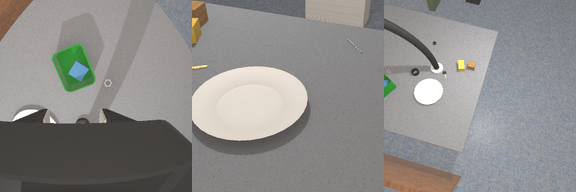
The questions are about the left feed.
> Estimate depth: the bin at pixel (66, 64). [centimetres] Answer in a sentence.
The depth is 48.9 centimeters.
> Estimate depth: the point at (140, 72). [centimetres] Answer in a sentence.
The depth is 53.5 centimeters.
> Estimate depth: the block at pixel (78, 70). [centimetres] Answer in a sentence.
The depth is 45.5 centimeters.
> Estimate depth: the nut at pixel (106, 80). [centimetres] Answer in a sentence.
The depth is 51.4 centimeters.
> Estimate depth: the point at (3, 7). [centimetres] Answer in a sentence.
The depth is 53.3 centimeters.
